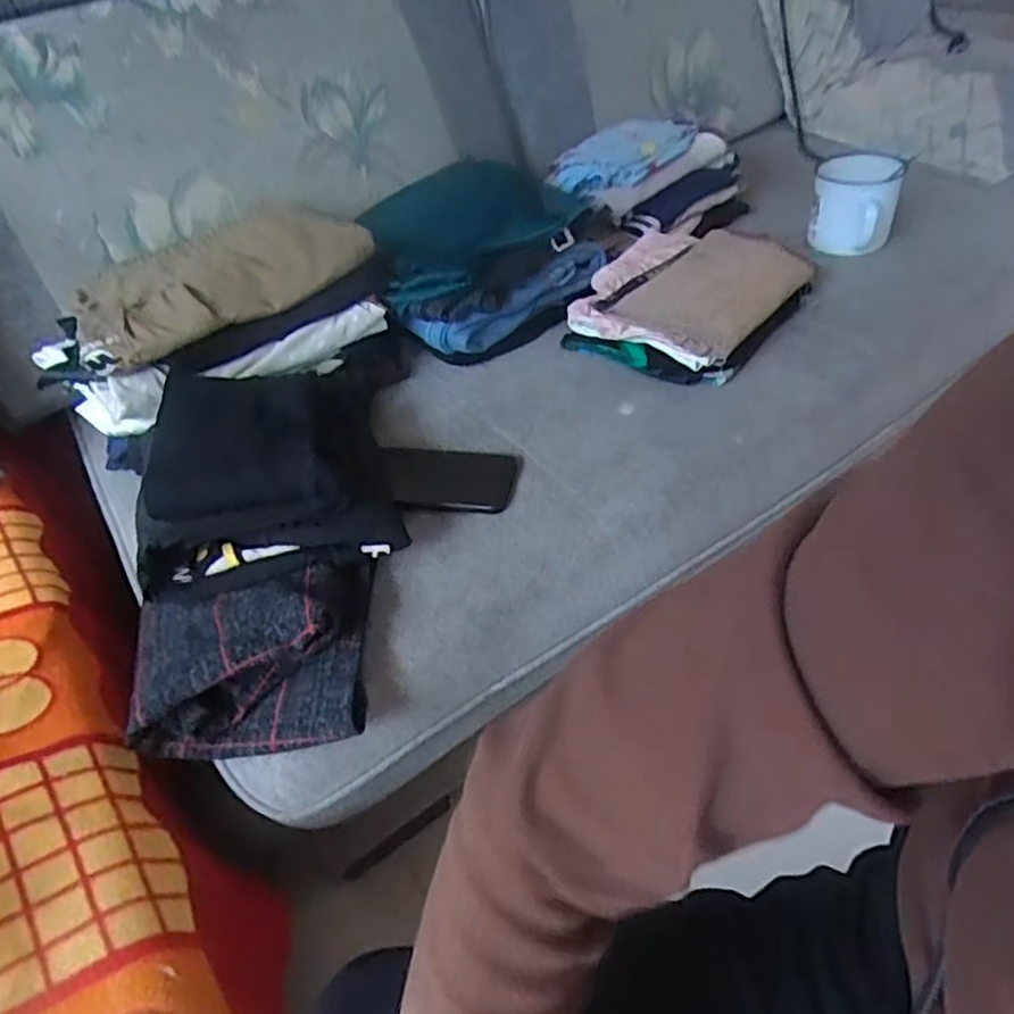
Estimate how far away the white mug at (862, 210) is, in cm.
91.4
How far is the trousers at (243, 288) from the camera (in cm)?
78.4
